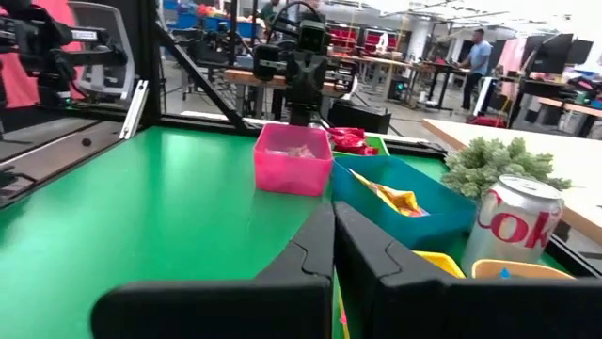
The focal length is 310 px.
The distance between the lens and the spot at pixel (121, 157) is 0.55 meters.
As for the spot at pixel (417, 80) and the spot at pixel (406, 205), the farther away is the spot at pixel (417, 80).
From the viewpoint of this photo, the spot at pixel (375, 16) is 4.43 meters away.
